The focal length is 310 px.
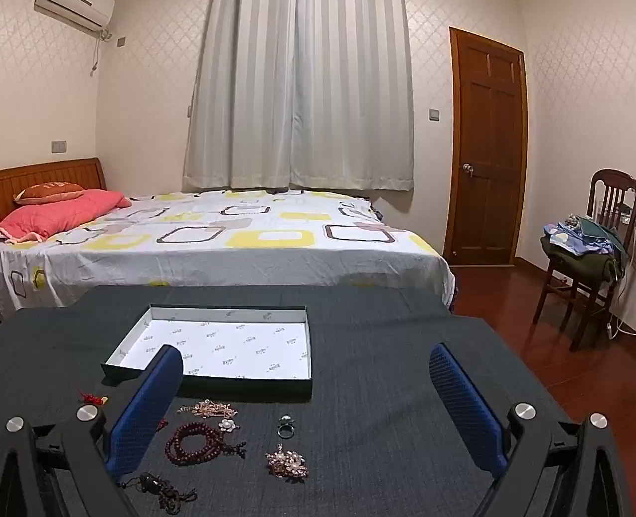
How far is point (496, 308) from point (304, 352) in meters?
1.742

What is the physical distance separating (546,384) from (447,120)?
77.62 inches

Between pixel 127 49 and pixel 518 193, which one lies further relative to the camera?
pixel 518 193

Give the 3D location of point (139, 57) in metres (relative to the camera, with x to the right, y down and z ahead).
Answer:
(-1.433, -1.652, 1.775)

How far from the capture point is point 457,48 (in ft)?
6.195

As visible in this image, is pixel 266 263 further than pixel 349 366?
Yes

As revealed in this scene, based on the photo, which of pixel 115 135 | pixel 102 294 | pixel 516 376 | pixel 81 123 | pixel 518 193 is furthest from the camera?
pixel 518 193

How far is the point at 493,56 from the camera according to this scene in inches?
75.10

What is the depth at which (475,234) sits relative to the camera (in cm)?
238.2

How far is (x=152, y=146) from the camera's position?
202.8 centimetres

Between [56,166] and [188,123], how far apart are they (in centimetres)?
106.4

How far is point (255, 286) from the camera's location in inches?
31.13

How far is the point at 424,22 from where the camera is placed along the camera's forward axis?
5.963 ft

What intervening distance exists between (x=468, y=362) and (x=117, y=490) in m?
0.107

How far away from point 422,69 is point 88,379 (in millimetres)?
2594

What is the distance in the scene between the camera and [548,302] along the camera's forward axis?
1774 mm

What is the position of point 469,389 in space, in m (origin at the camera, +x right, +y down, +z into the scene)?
(0.047, 0.040, 0.079)

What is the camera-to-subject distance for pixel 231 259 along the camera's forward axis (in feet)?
2.651

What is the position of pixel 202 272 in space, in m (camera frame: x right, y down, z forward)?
(-0.318, 0.037, 0.805)

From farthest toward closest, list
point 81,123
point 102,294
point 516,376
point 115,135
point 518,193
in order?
point 518,193
point 115,135
point 81,123
point 102,294
point 516,376

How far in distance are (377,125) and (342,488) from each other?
216.1 cm

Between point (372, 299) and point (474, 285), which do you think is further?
point (474, 285)

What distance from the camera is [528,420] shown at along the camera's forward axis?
5.9 cm
